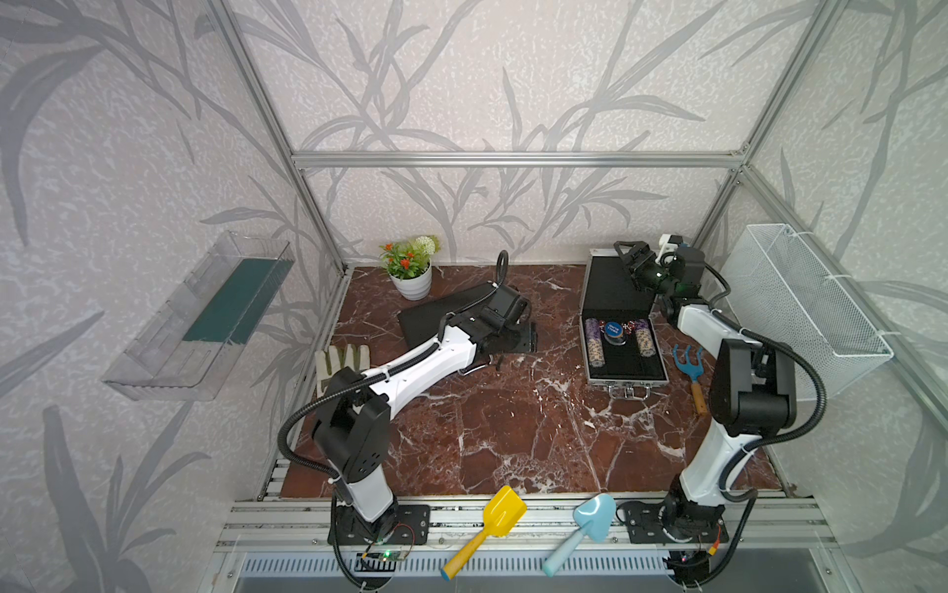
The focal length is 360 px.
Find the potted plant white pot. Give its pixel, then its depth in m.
(408, 262), 1.029 m
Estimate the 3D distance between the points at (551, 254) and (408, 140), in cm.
57.5
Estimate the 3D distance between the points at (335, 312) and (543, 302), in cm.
65.4
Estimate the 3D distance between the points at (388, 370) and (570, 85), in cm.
75.9
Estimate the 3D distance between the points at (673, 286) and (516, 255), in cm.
58.4
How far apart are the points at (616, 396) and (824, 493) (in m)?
0.45
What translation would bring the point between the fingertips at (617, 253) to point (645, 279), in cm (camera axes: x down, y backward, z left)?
7.3, 9.1, -3.5
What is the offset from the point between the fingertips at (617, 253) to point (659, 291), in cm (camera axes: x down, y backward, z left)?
10.1, 11.6, -5.6
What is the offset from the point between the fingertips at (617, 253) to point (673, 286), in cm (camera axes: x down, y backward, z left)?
9.1, 17.1, -6.1
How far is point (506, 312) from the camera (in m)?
0.66
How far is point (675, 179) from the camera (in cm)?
103.5
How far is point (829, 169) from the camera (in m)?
0.75
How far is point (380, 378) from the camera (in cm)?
48.6
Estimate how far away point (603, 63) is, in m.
0.81
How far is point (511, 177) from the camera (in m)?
1.03
